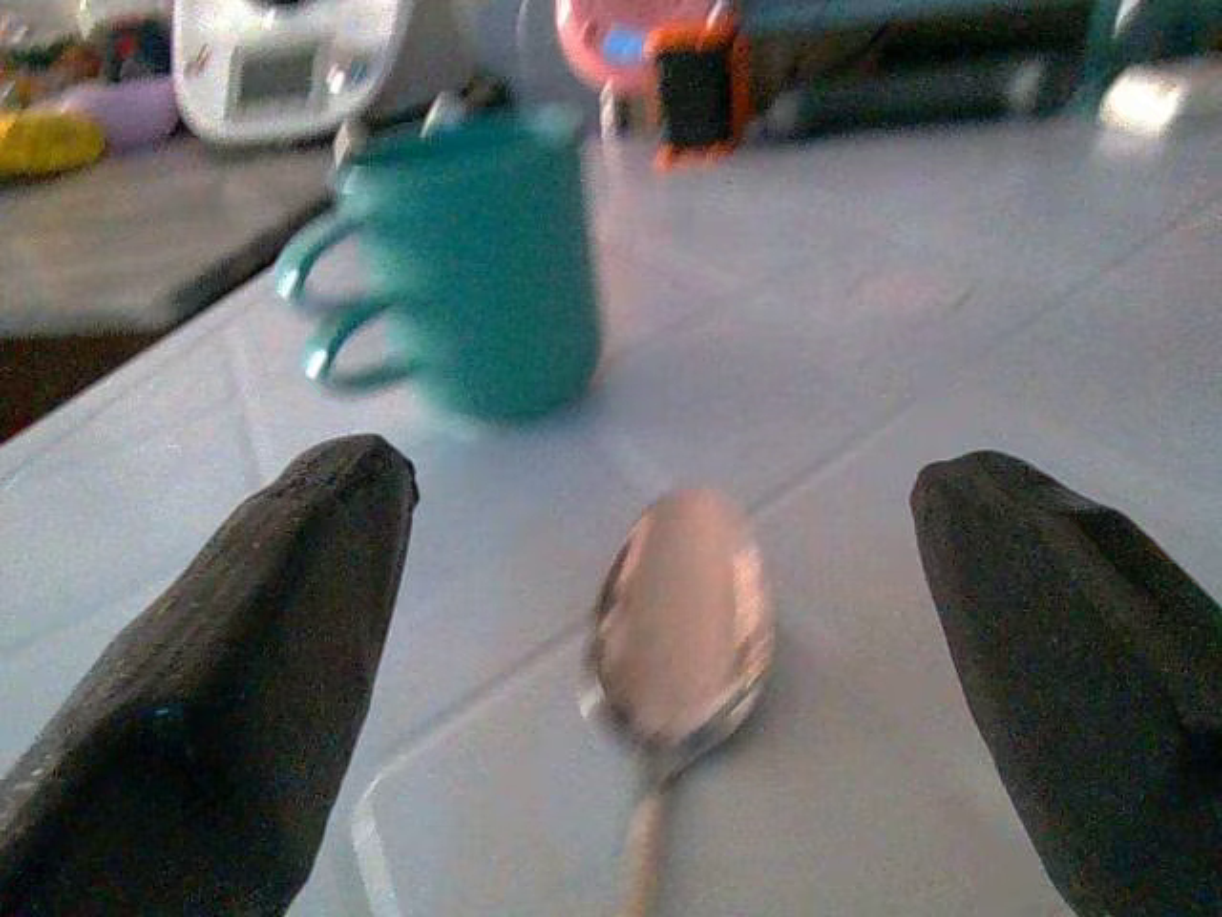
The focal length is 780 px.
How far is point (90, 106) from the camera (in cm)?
91.1
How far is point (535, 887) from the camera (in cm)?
13.8
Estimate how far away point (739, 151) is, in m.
0.563
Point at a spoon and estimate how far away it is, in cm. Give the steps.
Position in the image: (680, 648)
Edge pixels: (582, 688), (746, 717)
Span in pixels = sqrt((746 - 582)^2 + (717 - 688)^2) = 167 px
Physical span: about 3.5 cm
Distance = focal length * physical span / span in pixels = 780 * 3.5 / 167 = 16.3 cm
